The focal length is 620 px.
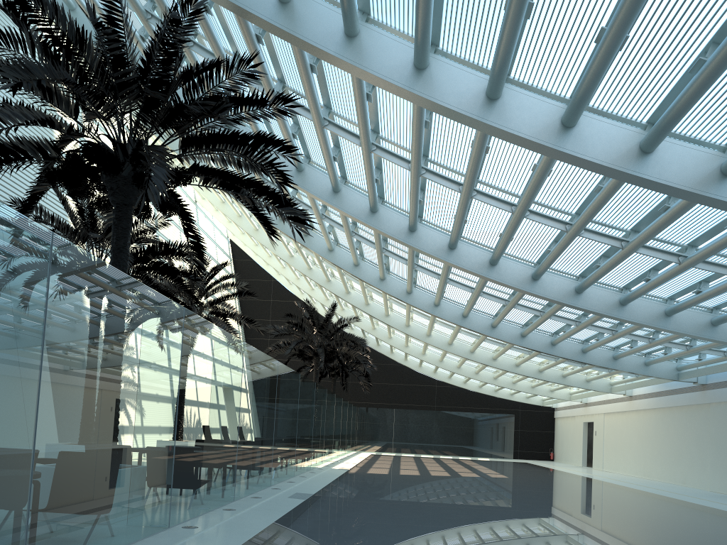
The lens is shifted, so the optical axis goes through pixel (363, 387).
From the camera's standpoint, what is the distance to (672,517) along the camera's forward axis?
37.6 ft

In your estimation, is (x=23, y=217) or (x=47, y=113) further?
(x=47, y=113)

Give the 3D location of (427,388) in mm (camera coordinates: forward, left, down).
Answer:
(38081, -3909, 55)

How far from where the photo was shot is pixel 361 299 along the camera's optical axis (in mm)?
25862

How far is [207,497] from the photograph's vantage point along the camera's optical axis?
8729 millimetres

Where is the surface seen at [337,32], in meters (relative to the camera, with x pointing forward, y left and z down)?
(7.61, 0.32, -4.37)

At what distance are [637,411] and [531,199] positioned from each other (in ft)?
56.8

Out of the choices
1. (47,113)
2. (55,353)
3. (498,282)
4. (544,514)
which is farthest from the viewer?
(47,113)

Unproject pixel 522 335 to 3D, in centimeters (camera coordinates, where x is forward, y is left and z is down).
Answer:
(1914, -493, -162)

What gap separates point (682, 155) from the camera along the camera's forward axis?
23.7 ft

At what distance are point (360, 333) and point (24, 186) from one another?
2349 cm

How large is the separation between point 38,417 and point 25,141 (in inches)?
194

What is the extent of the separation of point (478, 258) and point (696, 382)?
9.88 meters

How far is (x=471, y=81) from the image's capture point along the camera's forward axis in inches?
293

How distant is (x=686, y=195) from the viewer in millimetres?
7311

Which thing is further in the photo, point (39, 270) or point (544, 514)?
point (544, 514)

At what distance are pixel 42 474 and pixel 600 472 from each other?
24807mm

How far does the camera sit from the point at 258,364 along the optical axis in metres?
11.4

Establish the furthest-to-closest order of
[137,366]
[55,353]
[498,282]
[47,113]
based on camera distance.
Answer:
1. [47,113]
2. [498,282]
3. [137,366]
4. [55,353]

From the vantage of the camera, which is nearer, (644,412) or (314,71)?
(314,71)

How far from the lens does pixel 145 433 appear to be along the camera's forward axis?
256 inches

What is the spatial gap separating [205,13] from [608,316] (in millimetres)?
9528

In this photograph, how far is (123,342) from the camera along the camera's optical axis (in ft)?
19.4
